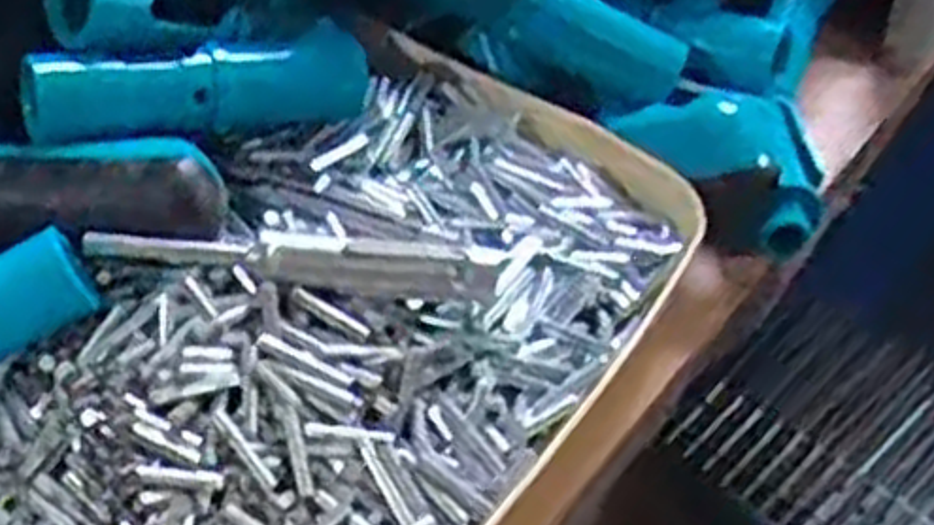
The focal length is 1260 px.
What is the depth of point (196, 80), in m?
0.424
